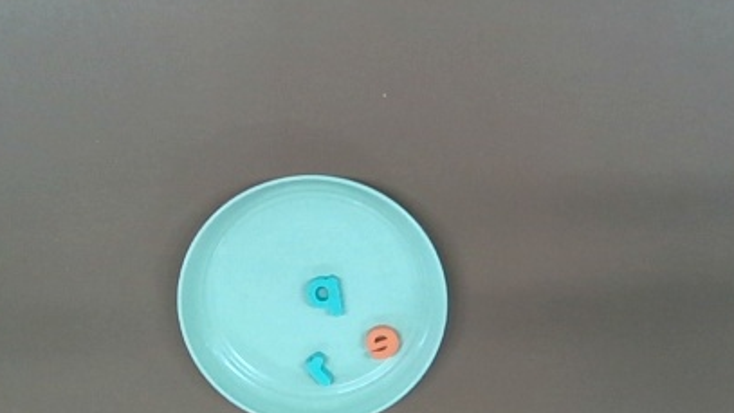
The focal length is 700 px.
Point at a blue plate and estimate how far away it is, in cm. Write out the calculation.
Position in the image: (256, 309)
Edges: (177, 301), (446, 301)
Apparent size = 446 - 177 = 269 px
Real size ≈ 19.8 cm
Distance = focal length · real size / apparent size = 700 · 19.8 / 269 = 51.5 cm
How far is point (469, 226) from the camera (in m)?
0.523
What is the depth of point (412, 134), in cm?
50.5
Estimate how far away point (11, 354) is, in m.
0.546
